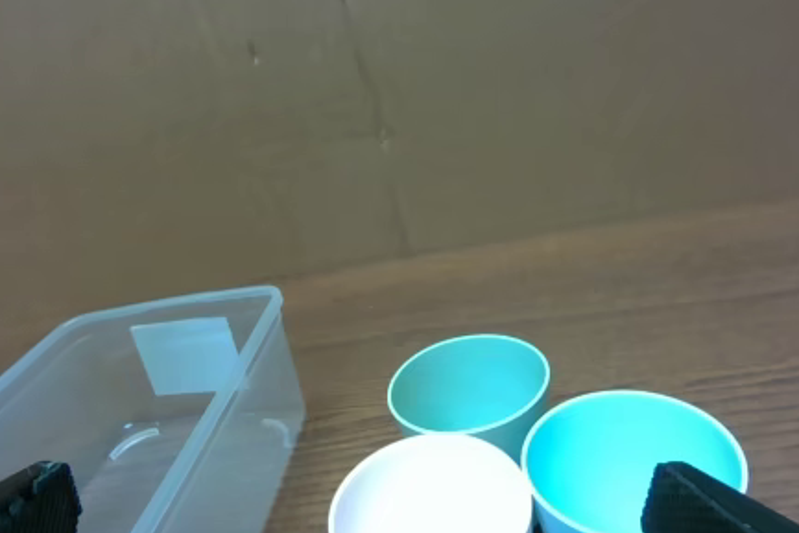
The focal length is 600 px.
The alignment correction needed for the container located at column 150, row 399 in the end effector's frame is 16.1 centimeters to the left and 21.0 centimeters down.
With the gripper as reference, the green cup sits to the right.
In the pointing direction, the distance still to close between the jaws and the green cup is 20.2 centimeters.
